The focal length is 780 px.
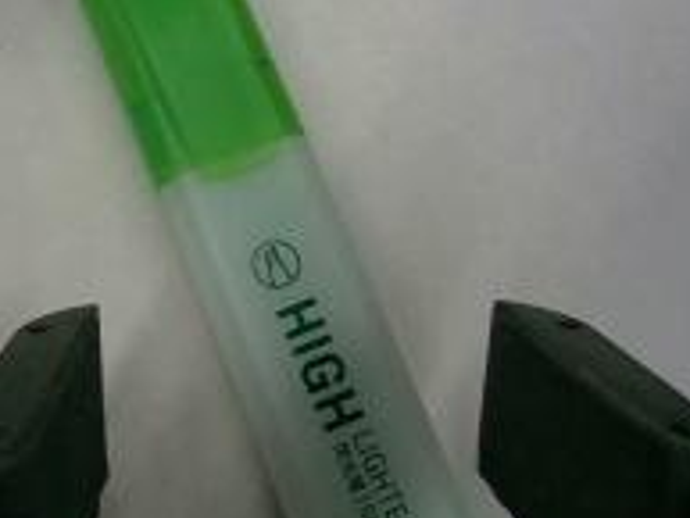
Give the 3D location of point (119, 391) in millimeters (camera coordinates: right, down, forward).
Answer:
(-35, 21, 116)

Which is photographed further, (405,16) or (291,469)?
(405,16)

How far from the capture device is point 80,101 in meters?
0.123

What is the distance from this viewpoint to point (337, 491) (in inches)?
4.20

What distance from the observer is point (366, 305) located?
0.114 m

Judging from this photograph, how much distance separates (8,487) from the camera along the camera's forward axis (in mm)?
60

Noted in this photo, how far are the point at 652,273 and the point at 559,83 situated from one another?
1.44 inches

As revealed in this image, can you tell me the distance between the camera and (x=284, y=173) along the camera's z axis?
0.374ft

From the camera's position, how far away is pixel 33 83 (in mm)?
122

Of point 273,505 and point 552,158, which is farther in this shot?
point 552,158

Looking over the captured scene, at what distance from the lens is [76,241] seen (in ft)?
0.391

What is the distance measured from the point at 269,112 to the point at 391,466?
5.4 centimetres

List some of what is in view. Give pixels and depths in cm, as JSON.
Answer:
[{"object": "green highlighter", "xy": [287, 323], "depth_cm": 11.0}]

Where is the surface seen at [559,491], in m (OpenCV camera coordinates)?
(0.023, 0.025, 0.087)

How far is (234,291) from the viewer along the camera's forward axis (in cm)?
11.0

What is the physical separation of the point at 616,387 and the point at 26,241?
0.284 ft

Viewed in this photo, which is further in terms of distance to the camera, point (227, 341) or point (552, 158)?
point (552, 158)
